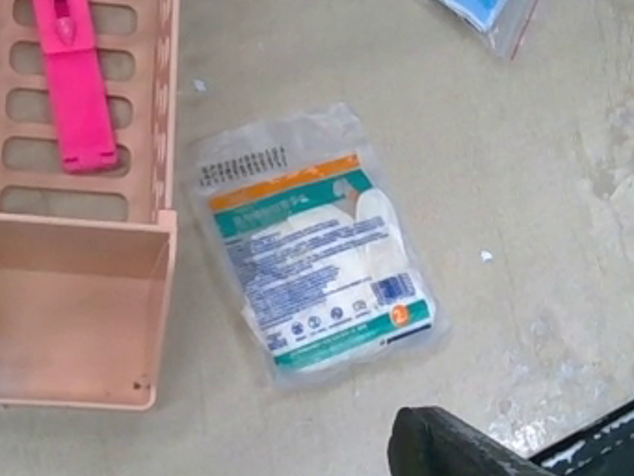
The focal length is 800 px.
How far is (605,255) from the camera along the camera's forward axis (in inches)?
16.94

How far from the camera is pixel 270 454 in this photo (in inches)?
14.10

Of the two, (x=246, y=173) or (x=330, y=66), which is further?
(x=330, y=66)

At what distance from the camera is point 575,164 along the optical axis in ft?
1.44

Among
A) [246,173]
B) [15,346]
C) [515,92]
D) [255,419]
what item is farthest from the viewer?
[515,92]

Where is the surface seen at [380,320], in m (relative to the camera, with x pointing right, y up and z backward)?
(0.028, -0.038, -0.372)

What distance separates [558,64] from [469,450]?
1.197 ft

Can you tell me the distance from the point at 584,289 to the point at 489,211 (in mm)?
63

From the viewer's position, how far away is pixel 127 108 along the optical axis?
1.232 ft

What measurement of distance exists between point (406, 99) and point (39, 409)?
0.773 feet

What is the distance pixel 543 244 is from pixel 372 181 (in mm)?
95

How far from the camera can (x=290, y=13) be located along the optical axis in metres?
0.41

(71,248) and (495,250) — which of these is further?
(495,250)

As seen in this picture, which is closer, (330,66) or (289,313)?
(289,313)

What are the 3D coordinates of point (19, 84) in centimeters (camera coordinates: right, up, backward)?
(-13.8, 7.1, -36.0)

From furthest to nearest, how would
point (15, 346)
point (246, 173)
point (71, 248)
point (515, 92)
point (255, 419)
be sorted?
point (515, 92)
point (246, 173)
point (255, 419)
point (15, 346)
point (71, 248)

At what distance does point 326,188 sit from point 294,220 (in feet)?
0.08

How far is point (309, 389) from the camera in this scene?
37.0 cm

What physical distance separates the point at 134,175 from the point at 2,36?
90 millimetres

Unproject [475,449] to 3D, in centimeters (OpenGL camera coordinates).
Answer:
(2.4, -3.2, -12.3)

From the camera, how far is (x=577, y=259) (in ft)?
1.40

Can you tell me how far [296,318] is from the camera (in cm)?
36.3

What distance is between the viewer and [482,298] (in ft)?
1.33
